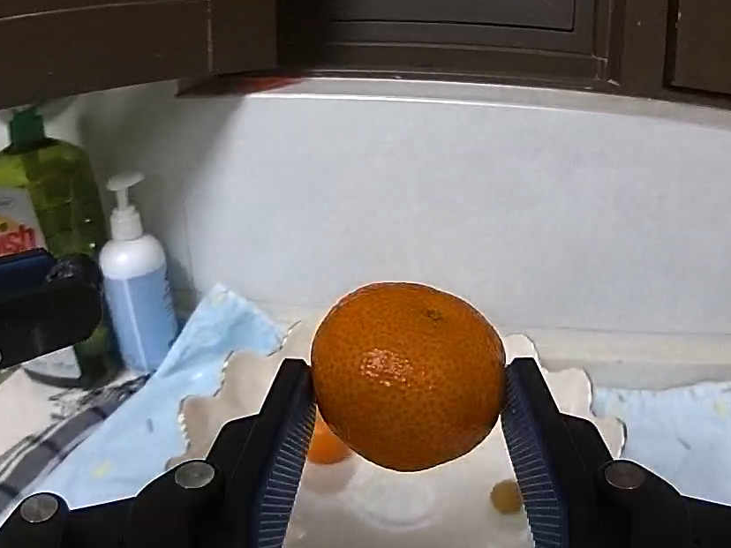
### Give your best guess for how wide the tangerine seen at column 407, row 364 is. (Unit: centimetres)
About 4.1 cm across.

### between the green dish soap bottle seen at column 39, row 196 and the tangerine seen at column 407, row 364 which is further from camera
The green dish soap bottle is further away.

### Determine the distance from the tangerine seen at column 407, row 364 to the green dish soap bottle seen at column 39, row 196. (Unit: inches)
15.3 in

